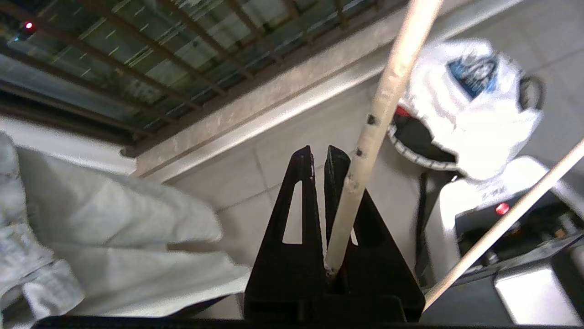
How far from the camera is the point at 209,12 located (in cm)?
83.3

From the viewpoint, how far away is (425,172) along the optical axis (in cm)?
115.7

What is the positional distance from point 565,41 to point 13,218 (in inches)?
64.52

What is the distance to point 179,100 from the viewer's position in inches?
44.61

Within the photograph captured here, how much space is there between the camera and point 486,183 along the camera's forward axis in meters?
0.848

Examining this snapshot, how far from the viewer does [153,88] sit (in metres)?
1.059

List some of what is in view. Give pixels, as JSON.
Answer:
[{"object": "red cloth", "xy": [401, 111]}]

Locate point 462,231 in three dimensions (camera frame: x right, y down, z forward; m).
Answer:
(0.505, 0.192, 0.871)

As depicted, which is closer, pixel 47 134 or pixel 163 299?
pixel 163 299

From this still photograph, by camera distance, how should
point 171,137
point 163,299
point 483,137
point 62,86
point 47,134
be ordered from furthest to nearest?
1. point 171,137
2. point 47,134
3. point 62,86
4. point 483,137
5. point 163,299

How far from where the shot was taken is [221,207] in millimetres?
1511

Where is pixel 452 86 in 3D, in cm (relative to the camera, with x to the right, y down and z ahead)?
(44.4, -22.1, 81.4)

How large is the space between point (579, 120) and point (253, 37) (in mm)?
1167

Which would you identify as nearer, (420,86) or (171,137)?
(420,86)

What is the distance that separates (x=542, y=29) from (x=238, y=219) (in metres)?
1.475

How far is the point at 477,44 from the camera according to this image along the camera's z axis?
0.837 m

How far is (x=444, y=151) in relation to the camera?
0.876 meters

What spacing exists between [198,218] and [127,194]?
27.8cm
